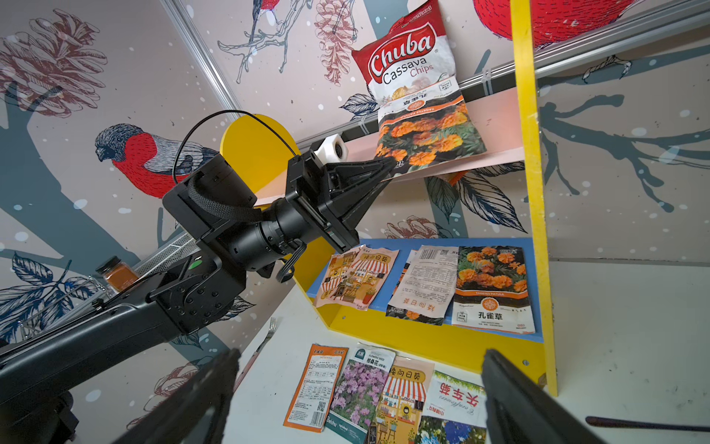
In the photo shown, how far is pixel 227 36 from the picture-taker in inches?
27.76

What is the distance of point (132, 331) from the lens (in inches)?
9.57

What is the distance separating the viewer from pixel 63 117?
556 mm

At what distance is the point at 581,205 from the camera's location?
550 millimetres

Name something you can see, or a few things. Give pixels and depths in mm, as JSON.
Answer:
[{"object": "seed bag", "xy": [430, 134], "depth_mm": 282}]

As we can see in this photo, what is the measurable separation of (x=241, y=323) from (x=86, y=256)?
435mm

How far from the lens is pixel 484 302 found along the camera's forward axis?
1.350 ft

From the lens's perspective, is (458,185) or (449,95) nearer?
(449,95)

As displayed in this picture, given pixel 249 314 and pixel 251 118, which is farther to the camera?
pixel 249 314

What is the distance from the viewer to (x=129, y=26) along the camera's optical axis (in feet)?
2.111

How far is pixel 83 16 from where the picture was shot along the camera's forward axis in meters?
0.582

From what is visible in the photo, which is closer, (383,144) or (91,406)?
(383,144)

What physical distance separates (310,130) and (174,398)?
76.7cm

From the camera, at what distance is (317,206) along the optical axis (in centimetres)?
24.6

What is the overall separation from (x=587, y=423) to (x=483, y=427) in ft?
0.466

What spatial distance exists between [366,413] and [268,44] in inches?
33.41

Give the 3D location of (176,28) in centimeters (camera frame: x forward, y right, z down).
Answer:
(72.1, -52.3, -51.6)

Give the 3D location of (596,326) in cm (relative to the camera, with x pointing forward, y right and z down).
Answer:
(45.3, 43.7, 18.2)
